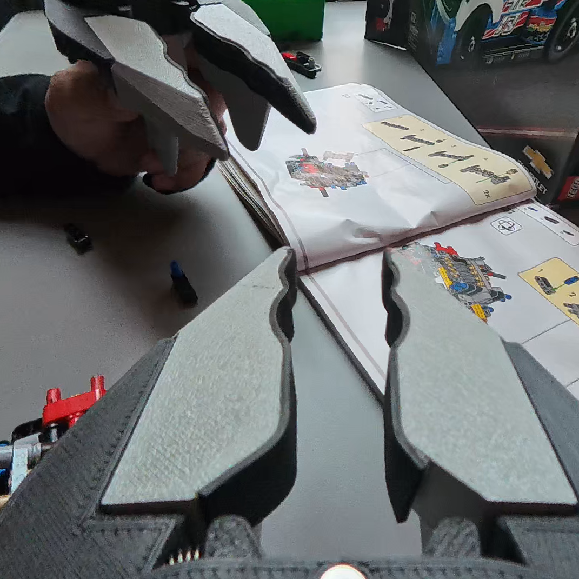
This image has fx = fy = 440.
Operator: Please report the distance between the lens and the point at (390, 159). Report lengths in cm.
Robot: ~34.9 centimetres
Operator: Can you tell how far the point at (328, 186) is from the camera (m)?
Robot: ~0.315 metres
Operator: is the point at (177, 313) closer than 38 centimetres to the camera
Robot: Yes
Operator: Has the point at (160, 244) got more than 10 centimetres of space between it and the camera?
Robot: Yes
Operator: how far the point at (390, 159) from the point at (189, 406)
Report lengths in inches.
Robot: ~12.4 inches
